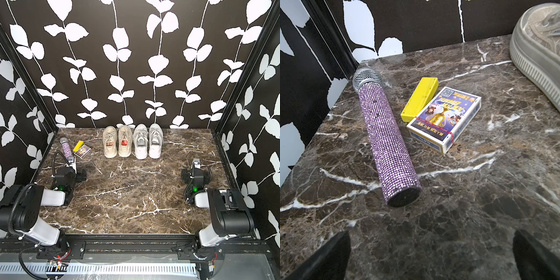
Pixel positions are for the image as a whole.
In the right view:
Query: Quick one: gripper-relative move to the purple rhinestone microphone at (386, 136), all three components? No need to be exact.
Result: Left by 5cm; up by 1cm; forward by 11cm.
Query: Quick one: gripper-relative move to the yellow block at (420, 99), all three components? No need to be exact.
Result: Left by 1cm; up by 3cm; forward by 19cm.
